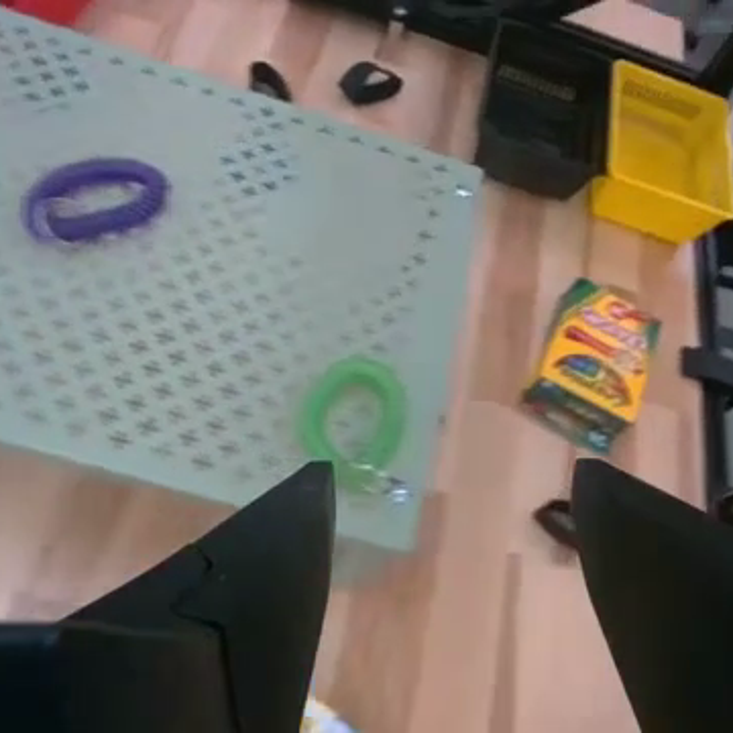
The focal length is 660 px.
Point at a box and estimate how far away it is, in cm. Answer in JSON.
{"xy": [585, 389], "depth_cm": 44.9}
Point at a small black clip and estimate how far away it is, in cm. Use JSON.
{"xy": [363, 90], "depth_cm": 55.7}
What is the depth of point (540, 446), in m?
0.452
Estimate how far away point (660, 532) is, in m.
0.078
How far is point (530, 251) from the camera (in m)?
0.533
